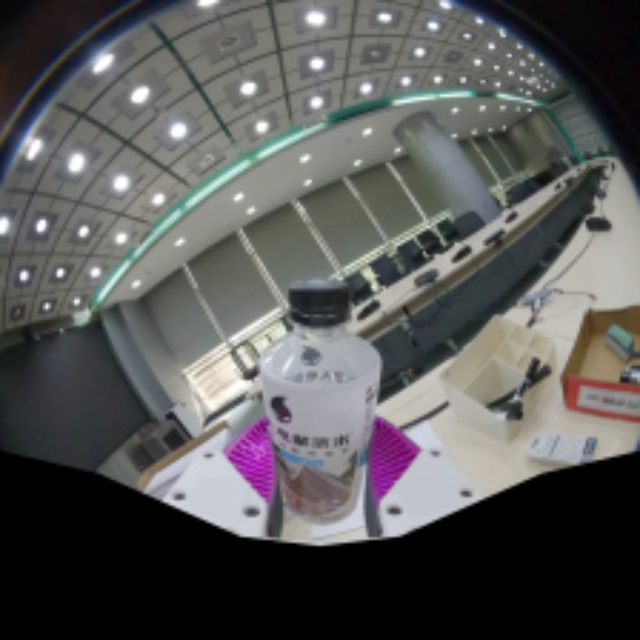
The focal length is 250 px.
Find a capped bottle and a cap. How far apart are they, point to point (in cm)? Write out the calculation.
Capped bottle: pixel (312, 401), depth: about 8.6 cm
Cap: pixel (315, 298), depth: about 9.1 cm
Offset across the image: about 3.7 cm
Depth offset = 9.1 - 8.6 = 0.5 cm
Distance = sqrt(offset across the image^2 + depth offset^2) = sqrt(3.7^2 + 0.5^2) = 3.7 cm
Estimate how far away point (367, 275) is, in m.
5.225
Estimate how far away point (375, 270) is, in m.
4.907
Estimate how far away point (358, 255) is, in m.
5.283
